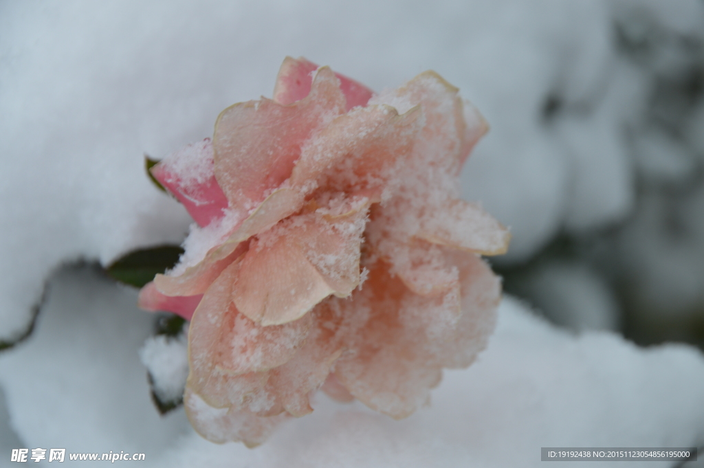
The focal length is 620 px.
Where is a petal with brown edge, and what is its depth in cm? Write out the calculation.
Position in the image: (232, 244)
Opposite edges: (166, 294), (298, 192)
Apparent size = √((298 - 166)² + (294 - 192)²) = 167 px
Actual size ≈ 3.6 cm
Distance = focal length × actual size / apparent size = 620 × 3.6 / 167 = 13.4 cm
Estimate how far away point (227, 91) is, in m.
0.188
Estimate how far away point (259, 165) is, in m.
0.137
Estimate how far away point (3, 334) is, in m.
0.178
